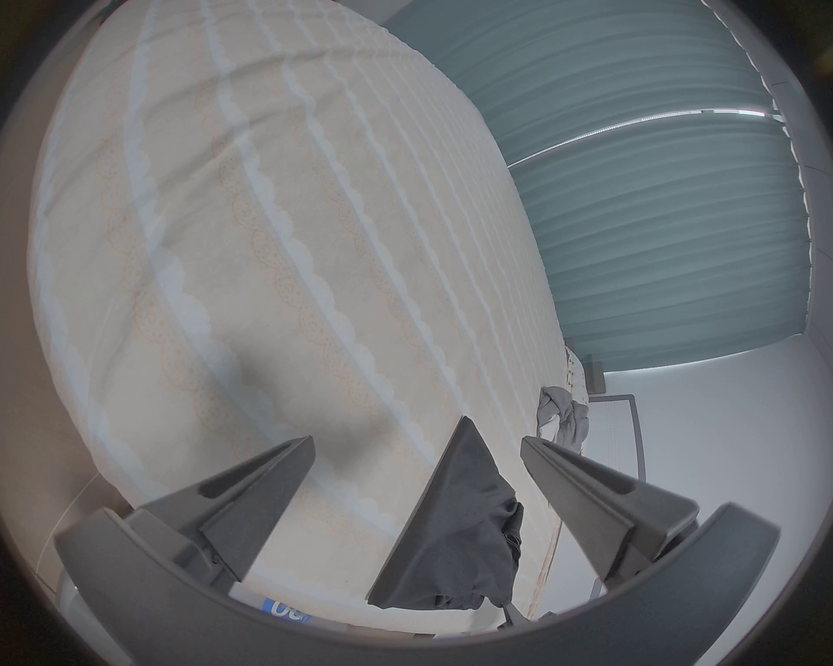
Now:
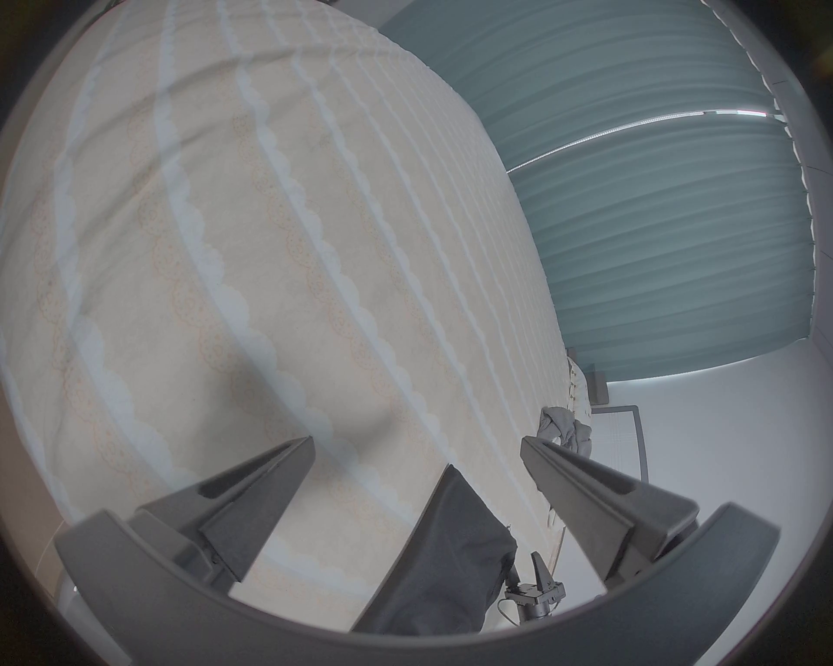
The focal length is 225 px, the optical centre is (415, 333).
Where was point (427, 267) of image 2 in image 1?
[442, 245]
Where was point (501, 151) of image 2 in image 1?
[502, 146]
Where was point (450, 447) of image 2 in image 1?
[463, 401]
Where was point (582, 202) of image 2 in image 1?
[580, 196]
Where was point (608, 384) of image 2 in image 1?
[605, 374]
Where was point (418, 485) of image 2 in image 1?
[439, 430]
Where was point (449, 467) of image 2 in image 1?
[464, 418]
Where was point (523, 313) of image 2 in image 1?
[523, 297]
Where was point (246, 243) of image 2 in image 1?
[309, 209]
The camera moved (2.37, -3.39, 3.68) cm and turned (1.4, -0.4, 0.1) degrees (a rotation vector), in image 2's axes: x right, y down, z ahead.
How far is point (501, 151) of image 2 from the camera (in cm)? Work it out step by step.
Same point in image 1: (502, 146)
Lens distortion: too large to triangulate
Estimated depth ≈ 110.4 cm
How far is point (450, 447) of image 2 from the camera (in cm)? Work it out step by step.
Same point in image 1: (463, 401)
Lens distortion: too large to triangulate
Estimated depth ≈ 22.4 cm
